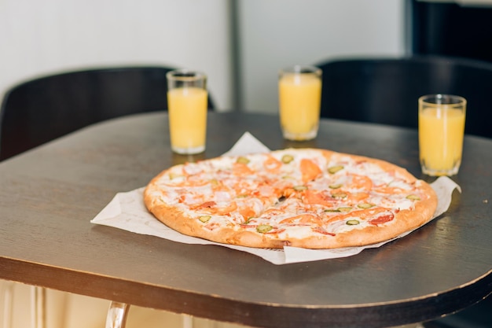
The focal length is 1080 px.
what depth is the crumpled paper liner @ (147, 223) at Answer: 1.25 metres
Report the longest visible dimension of the pizza @ (290, 198). Answer: 0.35 metres
Of the pizza @ (290, 198) and the glass of orange juice @ (187, 111), which sits deeper in the scene? Answer: the glass of orange juice
What's your best estimate of how long the glass of orange juice @ (187, 111) is? Answer: 0.12 metres
How far are the pizza @ (290, 198) and the glass of orange juice @ (187, 111) from each other? Answer: 0.31 metres
Would a ruler show the glass of orange juice @ (187, 111) as wider than 0.03 metres? Answer: yep
